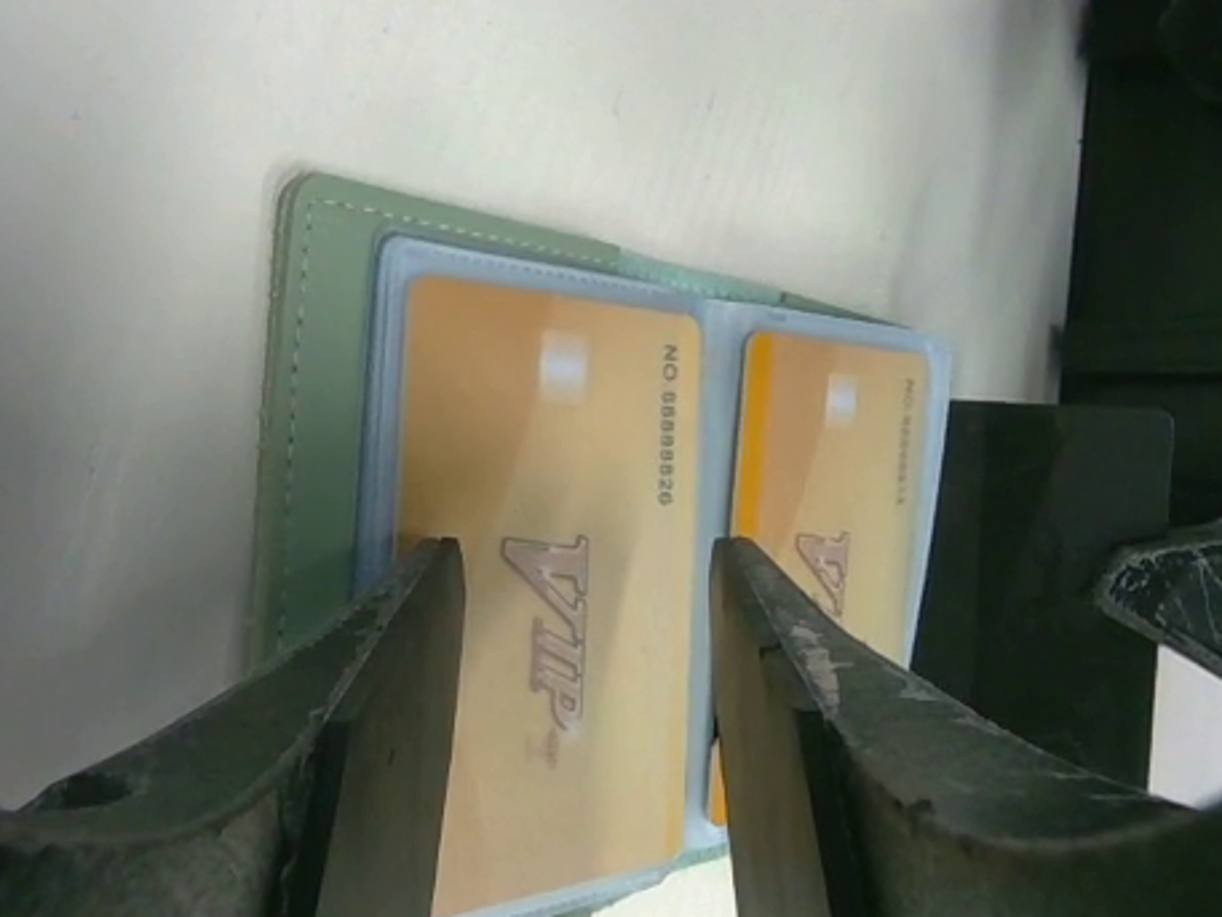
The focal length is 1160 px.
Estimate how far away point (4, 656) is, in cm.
11.9
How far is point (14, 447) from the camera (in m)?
0.120
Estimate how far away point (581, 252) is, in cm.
18.1
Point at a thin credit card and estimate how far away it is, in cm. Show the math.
Position in the image: (549, 378)
Endpoints: (538, 893), (551, 295)
Size in the image = sqrt((551 - 538)^2 + (893 - 295)^2) = 598 px
True size ≈ 8.6 cm
Depth = focal length * true size / size in the image = 1160 * 8.6 / 598 = 16.7 cm
